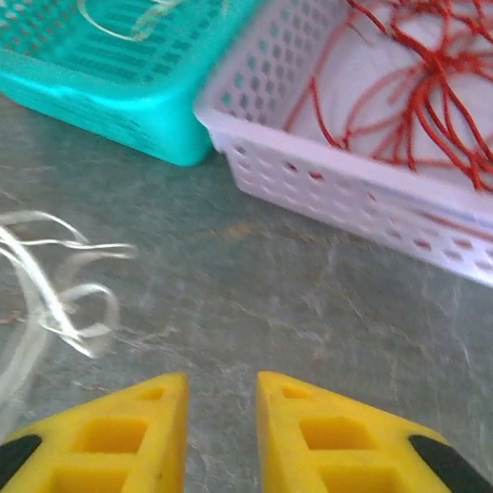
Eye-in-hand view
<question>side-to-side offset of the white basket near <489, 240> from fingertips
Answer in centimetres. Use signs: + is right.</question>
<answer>+11.7</answer>
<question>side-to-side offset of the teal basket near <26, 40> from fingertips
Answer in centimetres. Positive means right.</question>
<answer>-16.9</answer>
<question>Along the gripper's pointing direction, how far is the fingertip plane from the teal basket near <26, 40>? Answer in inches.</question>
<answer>12.7</answer>
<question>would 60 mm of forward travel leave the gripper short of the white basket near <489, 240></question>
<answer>Yes.</answer>
